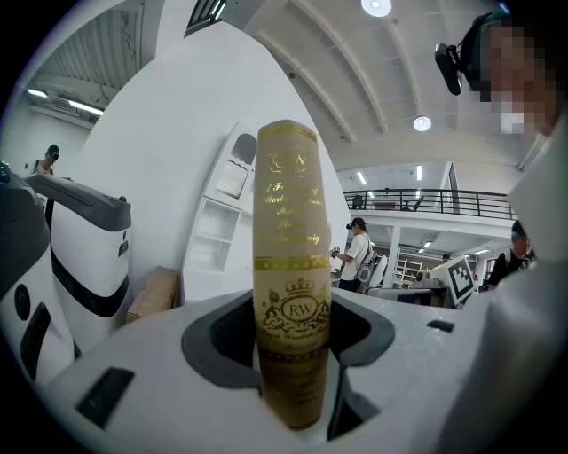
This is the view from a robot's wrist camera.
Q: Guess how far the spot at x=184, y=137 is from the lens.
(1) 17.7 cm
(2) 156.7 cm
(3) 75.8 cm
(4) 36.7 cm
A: (3) 75.8 cm
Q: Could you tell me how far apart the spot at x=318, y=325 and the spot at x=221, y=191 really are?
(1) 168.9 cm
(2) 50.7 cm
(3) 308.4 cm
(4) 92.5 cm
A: (4) 92.5 cm
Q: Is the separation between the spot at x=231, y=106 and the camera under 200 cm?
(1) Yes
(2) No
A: (1) Yes
